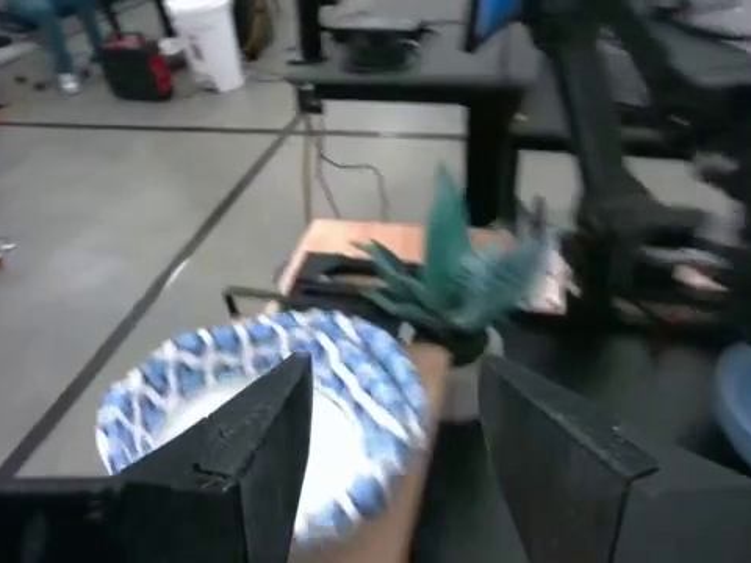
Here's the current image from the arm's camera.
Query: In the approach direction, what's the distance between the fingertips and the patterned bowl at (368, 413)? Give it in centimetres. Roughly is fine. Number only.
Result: 19
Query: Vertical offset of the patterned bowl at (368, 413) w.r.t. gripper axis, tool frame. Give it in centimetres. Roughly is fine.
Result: down 14
